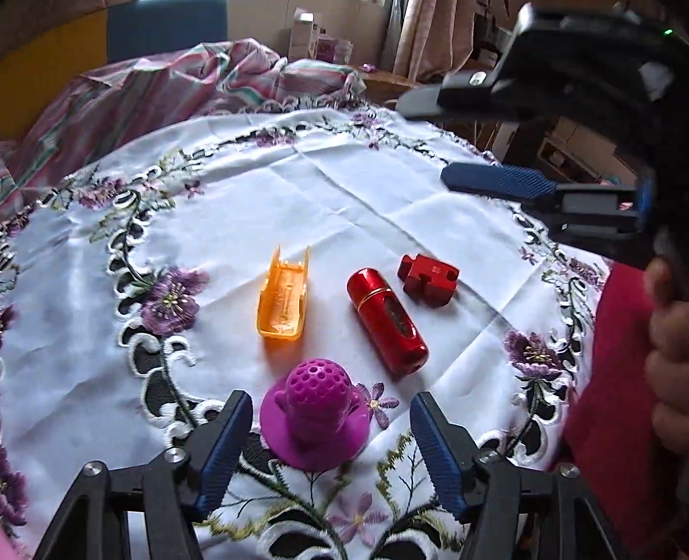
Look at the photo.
### distance camera the red metal cylinder
Estimated at 17.1 cm.

### What's the z-distance of the purple perforated cap from the camera?
Approximately 11.2 cm.

### Please compare pixel <365, 216> and pixel <231, 555> and say which is nearer to the camera.
Pixel <231, 555> sits closer.

### Pixel <89, 291> — depth?
Depth: 16.6 cm.

### What is the true 3D distance from pixel <180, 150> to the embroidered tablecloth at <372, 203>?
Around 26.1 cm, point to point.

### Tell me if the orange plastic clip is nearer to the camera than 30 cm. (Y/N)
Y.

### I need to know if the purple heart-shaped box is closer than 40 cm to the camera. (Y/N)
I'd need a view that shows the purple heart-shaped box, and this one doesn't.

